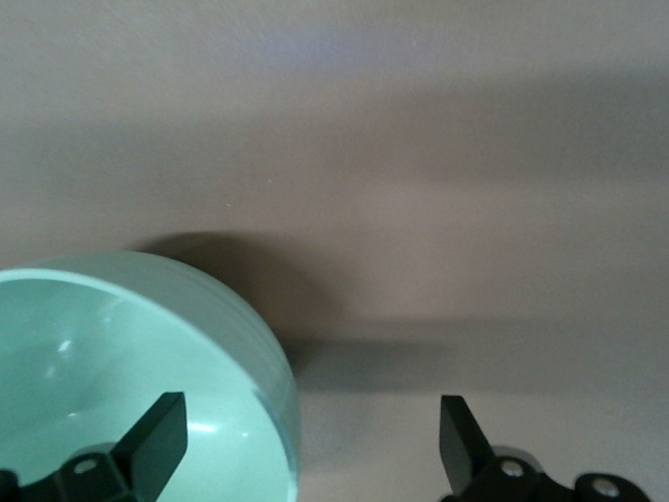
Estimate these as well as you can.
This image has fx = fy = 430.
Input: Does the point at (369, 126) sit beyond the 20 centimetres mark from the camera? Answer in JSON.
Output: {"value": false}
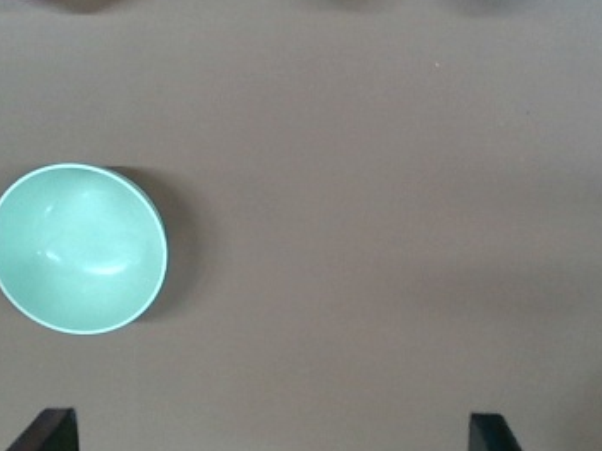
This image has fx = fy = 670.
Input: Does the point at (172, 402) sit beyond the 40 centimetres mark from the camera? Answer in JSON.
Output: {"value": true}
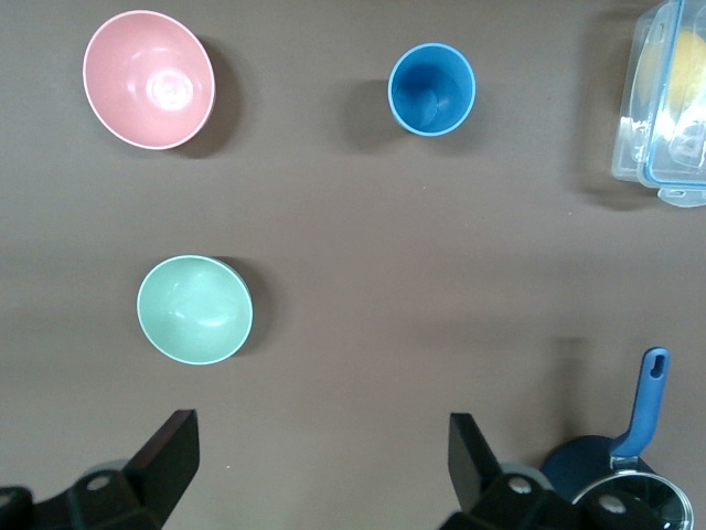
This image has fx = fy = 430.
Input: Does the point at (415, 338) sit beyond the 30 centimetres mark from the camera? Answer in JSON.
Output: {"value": true}
